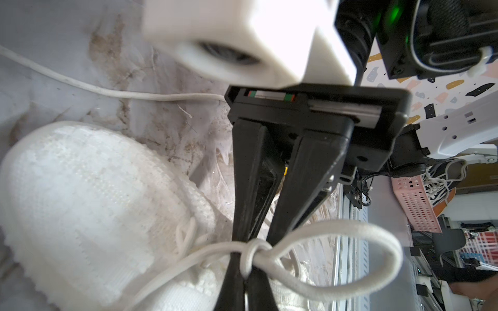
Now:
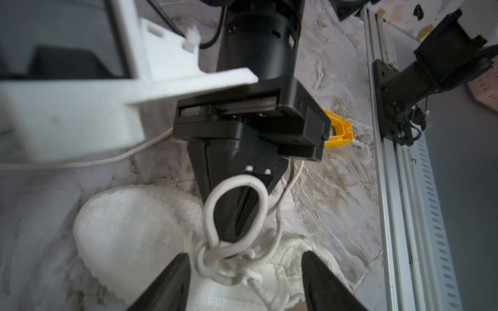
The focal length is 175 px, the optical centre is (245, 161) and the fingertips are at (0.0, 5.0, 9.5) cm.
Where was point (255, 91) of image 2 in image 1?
[356, 94]
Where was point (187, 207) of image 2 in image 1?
[187, 189]
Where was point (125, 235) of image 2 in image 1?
[95, 195]
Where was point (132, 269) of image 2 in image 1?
[88, 251]
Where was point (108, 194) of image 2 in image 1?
[89, 129]
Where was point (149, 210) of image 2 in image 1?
[138, 174]
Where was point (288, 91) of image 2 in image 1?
[406, 104]
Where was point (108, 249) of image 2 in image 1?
[59, 207]
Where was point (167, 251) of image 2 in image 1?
[145, 237]
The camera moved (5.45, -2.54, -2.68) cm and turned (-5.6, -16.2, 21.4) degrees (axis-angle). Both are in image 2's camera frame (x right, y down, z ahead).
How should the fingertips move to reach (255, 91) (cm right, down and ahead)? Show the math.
Match in image 1: (356, 94)
Lens distortion: small
With the camera's turn undone = (356, 94) rotated by (5.6, 16.2, -21.4) degrees = (402, -6)
Disparity in x = 402 - 255 = 147 px
Pixels from centre = 402 - 245 = 157 px
Depth = (focal length * move right - pixels from centre * move ahead) / disparity = (175 * 5.45 - 157 * (-2.68)) / 147 = (953.75 - (-420.76)) / 147 = 1374.51 / 147 = 9.4 cm
Right of the camera: about 0.5 cm
Down from the camera: about -3.5 cm
From the fingertips = (right, down, depth) - fingertips = (0.5, -3.5, 9.4) - (0.0, 5.0, 9.5) = (0.5, -8.5, -0.1) cm
Between the fingers? no
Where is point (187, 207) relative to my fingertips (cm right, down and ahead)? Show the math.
Match in image 1: (187, 189)
Lens distortion: small
With the camera's turn undone = (187, 189) rotated by (5.6, 16.2, -21.4) degrees = (248, 180)
Disparity in x = 248 - 187 = 61 px
Pixels from centre = 248 - 245 = 3 px
Depth = (focal length * move right - pixels from centre * move ahead) / disparity = (175 * 5.45 - 3 * (-2.68)) / 61 = (953.75 - (-8.04)) / 61 = 961.79 / 61 = 15.8 cm
Right of the camera: about -5.3 cm
Down from the camera: about 3.8 cm
From the fingertips = (right, down, depth) - fingertips = (-5.3, 3.8, 15.8) - (0.0, 5.0, 9.5) = (-5.3, -1.2, 6.3) cm
Between the fingers? no
